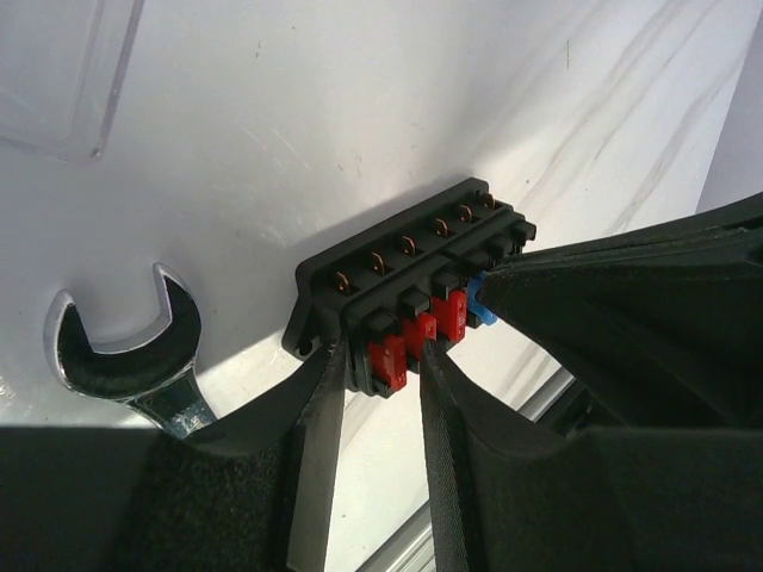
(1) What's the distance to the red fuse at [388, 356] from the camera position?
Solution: 14 cm from the camera.
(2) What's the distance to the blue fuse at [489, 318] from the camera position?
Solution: 17 cm from the camera.
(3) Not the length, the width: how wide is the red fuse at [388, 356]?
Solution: Maybe 1 cm.
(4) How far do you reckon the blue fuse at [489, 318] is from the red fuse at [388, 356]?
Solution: Close to 4 cm.
